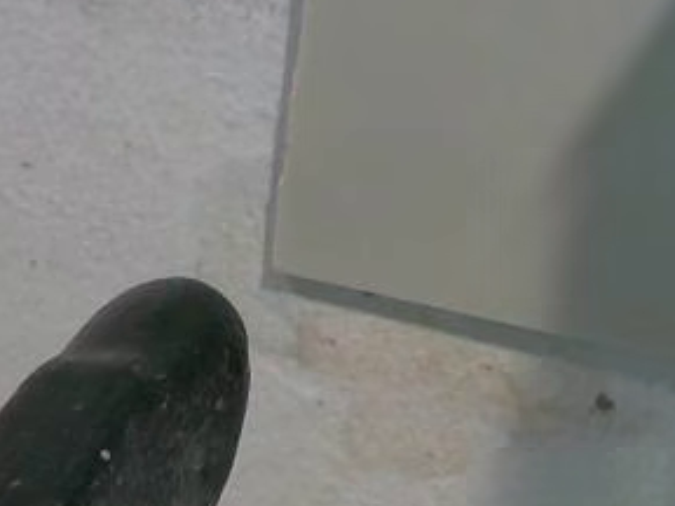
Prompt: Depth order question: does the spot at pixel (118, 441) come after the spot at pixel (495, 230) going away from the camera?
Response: nope

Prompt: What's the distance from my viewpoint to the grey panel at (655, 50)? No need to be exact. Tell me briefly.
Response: 20 cm from the camera.

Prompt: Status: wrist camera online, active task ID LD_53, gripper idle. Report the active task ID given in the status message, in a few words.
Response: Task ID LD_53

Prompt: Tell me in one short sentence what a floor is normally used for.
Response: It is normally used for walking and standing on.

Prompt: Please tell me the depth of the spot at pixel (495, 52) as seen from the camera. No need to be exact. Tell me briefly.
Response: Roughly 21 cm.

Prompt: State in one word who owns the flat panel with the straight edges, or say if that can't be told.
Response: Unknown

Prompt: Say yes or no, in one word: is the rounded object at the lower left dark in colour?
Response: Yes

